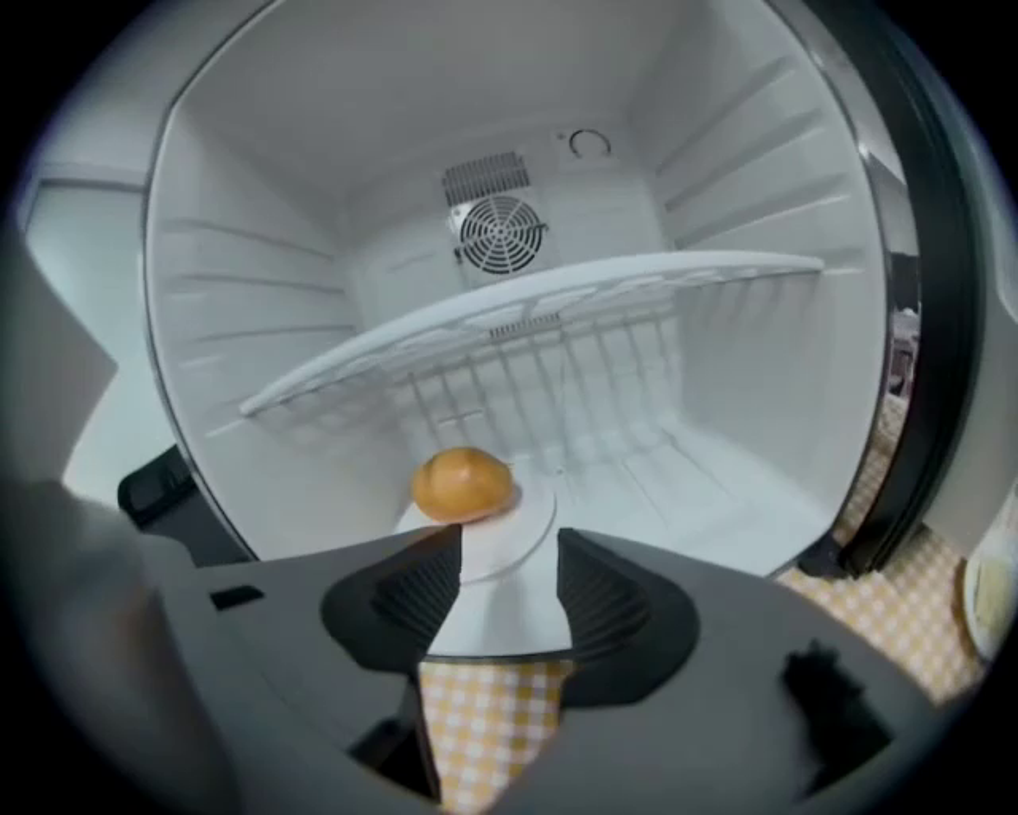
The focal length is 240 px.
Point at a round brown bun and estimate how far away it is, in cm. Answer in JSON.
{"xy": [462, 484], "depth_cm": 17.9}
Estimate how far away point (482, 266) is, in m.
0.226
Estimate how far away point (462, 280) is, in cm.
23.1
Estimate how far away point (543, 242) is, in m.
0.216
